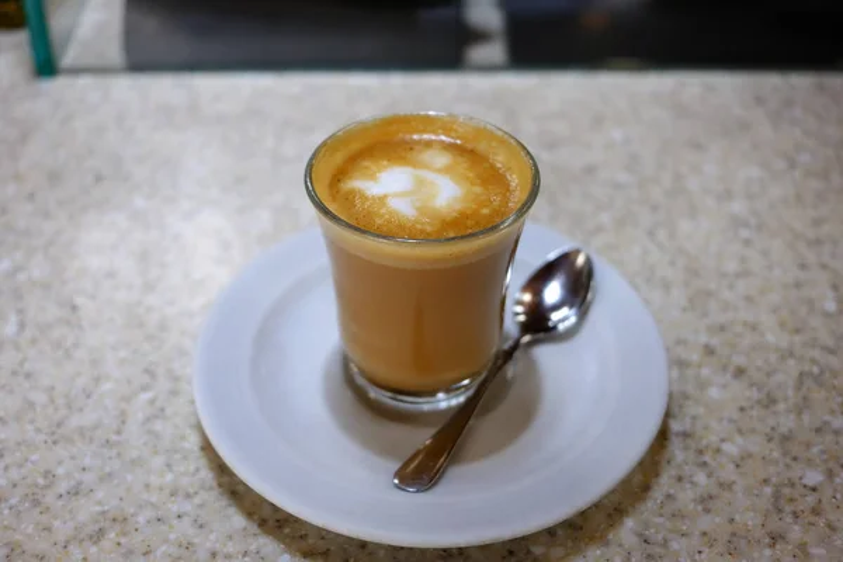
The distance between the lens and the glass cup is 362 mm.
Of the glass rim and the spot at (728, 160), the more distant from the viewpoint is the spot at (728, 160).
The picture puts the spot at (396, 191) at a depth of 374 mm.
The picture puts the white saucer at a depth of 361 mm.
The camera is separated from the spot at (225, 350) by 384 mm.
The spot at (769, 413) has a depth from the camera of 385 mm.
